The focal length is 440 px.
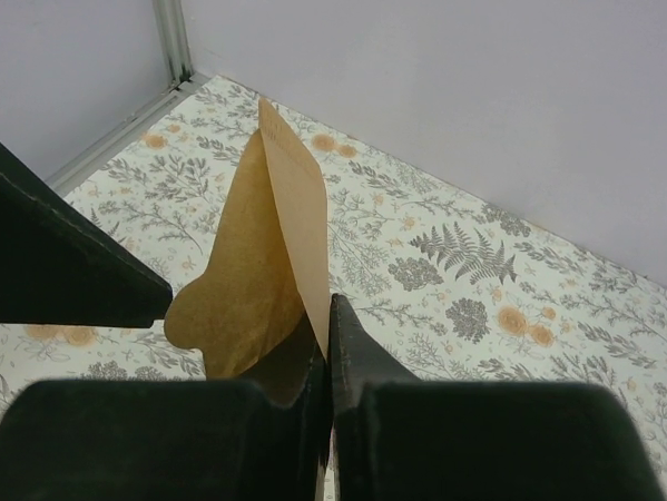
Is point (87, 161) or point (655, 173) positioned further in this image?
point (87, 161)

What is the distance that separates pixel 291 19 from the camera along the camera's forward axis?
2.023 feet

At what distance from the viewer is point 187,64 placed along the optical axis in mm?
766

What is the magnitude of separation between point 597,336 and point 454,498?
65.1cm

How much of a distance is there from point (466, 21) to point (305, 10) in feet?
0.728

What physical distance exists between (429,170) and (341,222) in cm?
18.1

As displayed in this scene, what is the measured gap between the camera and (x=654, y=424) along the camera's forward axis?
1.695 ft

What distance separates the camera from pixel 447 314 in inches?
22.09

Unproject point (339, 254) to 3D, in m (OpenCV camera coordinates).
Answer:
(0.007, 0.005, 0.590)

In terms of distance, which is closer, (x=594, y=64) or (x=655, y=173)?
(x=594, y=64)

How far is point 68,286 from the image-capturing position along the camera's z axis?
0.371ft

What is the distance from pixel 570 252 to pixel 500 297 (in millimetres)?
155

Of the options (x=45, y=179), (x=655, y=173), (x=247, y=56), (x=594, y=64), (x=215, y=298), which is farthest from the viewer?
(x=247, y=56)

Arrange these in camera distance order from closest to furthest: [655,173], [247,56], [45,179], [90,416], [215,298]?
[90,416] → [215,298] → [655,173] → [45,179] → [247,56]

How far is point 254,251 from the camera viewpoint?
4.45 inches

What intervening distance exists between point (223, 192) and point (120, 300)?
0.519 meters

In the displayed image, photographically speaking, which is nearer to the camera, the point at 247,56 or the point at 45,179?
the point at 45,179

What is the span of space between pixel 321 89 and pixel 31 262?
63.1 centimetres

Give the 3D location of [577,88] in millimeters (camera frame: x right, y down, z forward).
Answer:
(282, -188, 501)

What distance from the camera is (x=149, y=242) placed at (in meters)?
0.561

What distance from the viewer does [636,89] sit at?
1.549 feet

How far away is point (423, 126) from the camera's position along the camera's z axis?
0.639 metres

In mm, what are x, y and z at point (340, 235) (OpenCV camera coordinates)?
(9, -21, 607)
